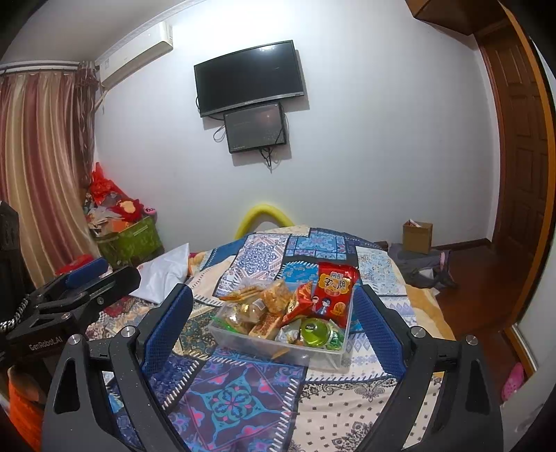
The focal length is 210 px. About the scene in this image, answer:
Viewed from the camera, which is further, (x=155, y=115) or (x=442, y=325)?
(x=155, y=115)

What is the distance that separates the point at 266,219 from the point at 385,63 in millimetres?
1461

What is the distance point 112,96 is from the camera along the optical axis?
134.0 centimetres

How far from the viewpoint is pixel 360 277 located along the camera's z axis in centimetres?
52.4

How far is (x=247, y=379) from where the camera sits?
0.307m

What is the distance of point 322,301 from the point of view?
38.0 cm

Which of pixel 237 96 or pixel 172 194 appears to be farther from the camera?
pixel 172 194

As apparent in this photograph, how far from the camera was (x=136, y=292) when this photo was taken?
87.1 centimetres

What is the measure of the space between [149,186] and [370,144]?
1762 mm

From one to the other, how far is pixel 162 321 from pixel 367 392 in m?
0.309

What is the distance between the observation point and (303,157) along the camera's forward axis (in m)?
1.358

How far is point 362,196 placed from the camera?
1.387 metres

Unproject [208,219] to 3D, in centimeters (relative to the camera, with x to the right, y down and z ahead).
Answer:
(-50.1, -8.7, 164.7)

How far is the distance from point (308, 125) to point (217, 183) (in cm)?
76.3

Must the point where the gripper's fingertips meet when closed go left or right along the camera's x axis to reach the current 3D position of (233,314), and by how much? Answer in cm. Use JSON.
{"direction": "left", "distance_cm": 7.4}

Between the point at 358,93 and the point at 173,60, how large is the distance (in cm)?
144.4

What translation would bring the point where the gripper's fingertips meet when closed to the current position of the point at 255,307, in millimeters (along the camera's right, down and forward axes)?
(-31, 103, 243)

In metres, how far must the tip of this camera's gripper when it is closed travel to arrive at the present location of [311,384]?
0.268

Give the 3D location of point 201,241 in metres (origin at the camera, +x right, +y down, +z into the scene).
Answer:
(-0.592, 0.088, 1.732)

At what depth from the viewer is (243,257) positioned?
2.213 feet

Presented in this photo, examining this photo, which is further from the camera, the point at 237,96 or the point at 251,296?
the point at 237,96

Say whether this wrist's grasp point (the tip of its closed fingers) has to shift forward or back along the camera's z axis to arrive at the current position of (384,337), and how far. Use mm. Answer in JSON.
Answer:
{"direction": "back", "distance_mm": 49}

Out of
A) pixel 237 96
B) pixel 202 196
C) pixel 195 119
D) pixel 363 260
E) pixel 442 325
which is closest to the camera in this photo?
pixel 442 325

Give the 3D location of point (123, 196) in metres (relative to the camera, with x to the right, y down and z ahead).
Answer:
(-1.383, -0.316, 1.637)

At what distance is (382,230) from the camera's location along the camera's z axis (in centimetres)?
144.9

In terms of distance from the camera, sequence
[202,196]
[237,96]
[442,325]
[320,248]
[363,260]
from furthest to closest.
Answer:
[202,196]
[237,96]
[320,248]
[363,260]
[442,325]

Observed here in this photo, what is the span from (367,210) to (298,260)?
3.342ft
